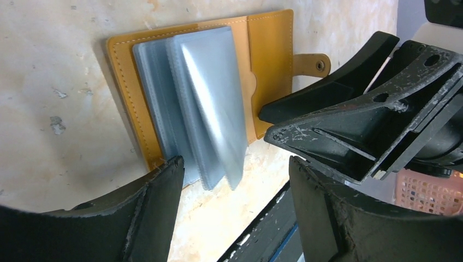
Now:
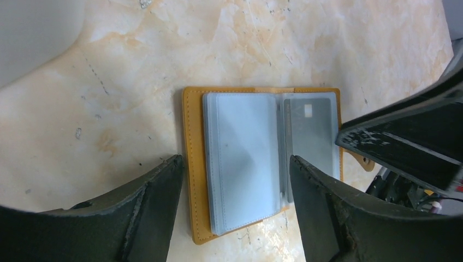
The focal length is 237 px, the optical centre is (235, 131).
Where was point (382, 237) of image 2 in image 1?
on the gripper
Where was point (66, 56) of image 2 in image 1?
out of view
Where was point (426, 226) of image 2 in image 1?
on the gripper
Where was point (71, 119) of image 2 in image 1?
out of view
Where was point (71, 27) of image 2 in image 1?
out of view
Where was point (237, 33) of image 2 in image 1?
out of view
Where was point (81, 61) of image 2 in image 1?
out of view
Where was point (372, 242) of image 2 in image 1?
on the gripper
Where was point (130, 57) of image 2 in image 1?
out of view
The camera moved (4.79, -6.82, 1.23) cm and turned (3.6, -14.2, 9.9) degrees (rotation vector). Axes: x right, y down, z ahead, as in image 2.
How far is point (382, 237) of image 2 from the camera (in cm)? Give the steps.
In image 1: it moves with the camera, so can't triangulate
Depth by eye: about 5.5 cm
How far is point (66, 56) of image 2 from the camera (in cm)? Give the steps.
In image 1: out of view, so can't triangulate
Depth by eye: about 12.2 cm
